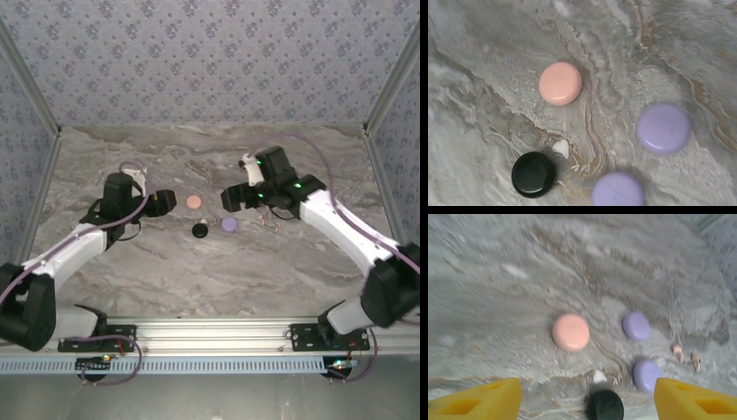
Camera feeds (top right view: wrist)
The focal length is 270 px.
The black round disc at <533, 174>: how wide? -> 4.8 centimetres
